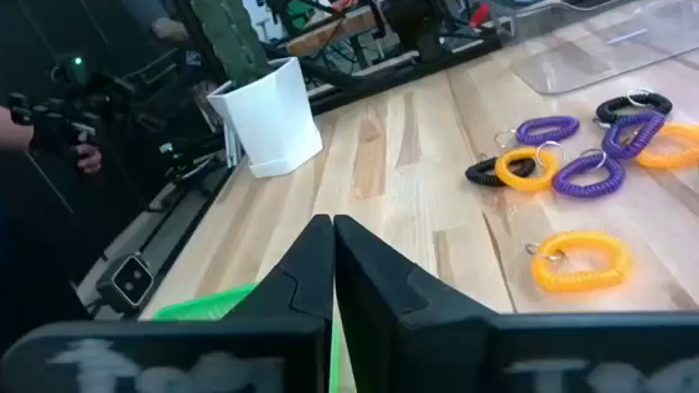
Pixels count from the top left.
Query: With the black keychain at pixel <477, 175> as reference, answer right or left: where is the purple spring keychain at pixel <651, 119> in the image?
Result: Right.
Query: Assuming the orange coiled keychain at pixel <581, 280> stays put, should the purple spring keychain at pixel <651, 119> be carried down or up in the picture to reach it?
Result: Down.
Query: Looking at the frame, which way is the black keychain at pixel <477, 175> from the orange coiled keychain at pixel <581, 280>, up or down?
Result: Up.
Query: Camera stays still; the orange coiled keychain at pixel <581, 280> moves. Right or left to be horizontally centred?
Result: Left.
